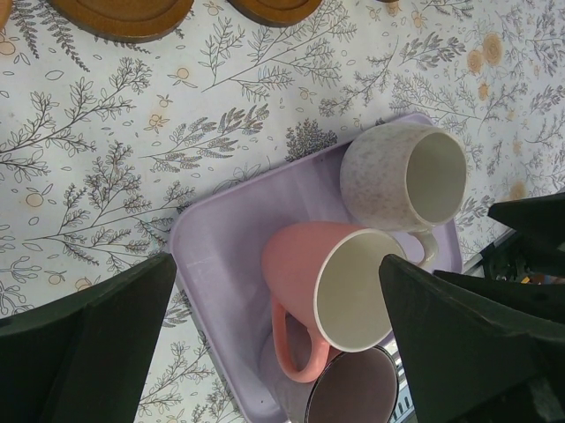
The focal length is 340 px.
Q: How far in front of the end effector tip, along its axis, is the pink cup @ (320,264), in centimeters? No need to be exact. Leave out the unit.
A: 3
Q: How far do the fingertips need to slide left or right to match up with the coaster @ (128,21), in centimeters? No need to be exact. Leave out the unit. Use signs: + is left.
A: 10
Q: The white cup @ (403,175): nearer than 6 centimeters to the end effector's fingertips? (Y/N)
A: N
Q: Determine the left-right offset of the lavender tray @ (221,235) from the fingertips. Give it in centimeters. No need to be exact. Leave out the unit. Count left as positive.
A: 5
